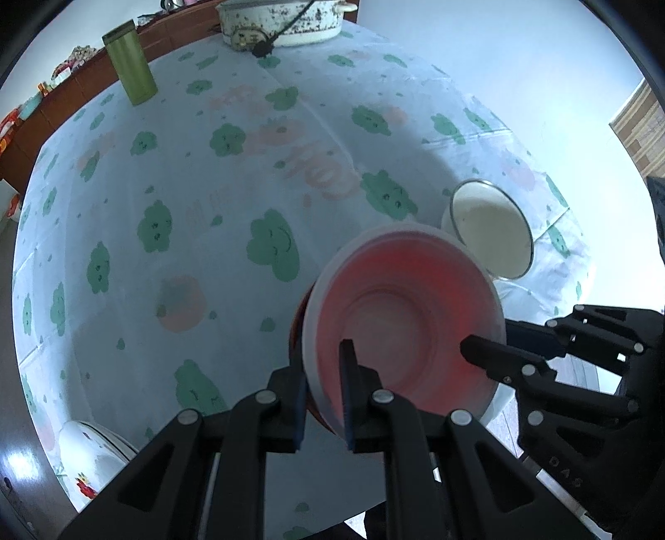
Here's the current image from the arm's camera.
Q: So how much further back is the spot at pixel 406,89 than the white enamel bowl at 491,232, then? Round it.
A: The spot at pixel 406,89 is 7 cm farther back.
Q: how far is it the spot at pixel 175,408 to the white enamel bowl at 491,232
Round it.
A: Roughly 37 cm in a straight line.
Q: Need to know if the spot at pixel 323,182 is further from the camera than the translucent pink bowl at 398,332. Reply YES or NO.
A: YES
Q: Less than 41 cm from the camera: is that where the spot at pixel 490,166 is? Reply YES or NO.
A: YES
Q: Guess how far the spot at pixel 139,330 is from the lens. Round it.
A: It's roughly 19 cm from the lens.
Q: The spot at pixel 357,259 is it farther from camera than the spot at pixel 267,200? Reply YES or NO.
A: NO
